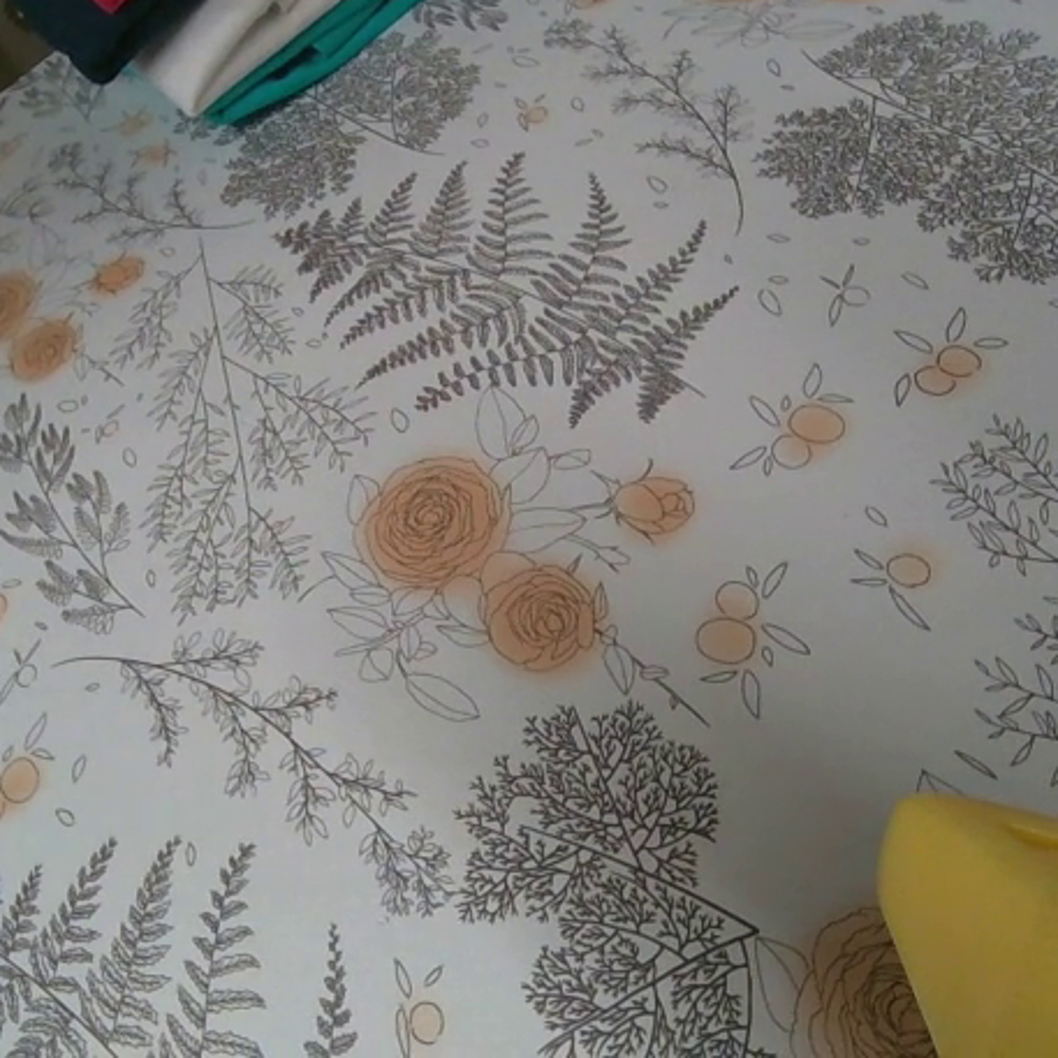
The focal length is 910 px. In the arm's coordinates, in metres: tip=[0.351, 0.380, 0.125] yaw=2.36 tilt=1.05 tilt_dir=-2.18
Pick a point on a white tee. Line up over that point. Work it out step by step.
White tee: at (281, 5)
Spot straight below the gripper: (582, 966)
Offset right in the image: about -0.070 m
Offset up in the image: about 0.317 m
Image right, in the arm's axes = (cos(yaw), sin(yaw)) = (cos(2.36), sin(2.36)) = (-0.710, 0.704)
Image up, in the arm's axes = (-sin(yaw), cos(yaw)) = (-0.704, -0.710)
Move = offset right * image right + offset up * image up = -0.070 * (-0.710, 0.704) + 0.317 * (-0.704, -0.710) = (-0.173, -0.274) m
Target = tip + move = (0.351, 0.380) + (-0.173, -0.274) = (0.178, 0.106) m
Distance to move = sqrt((-0.173)^2 + (-0.274)^2) = 0.324 m
Lined up to begin with (within 0.02 m)? 0.324 >= 0.02, so no
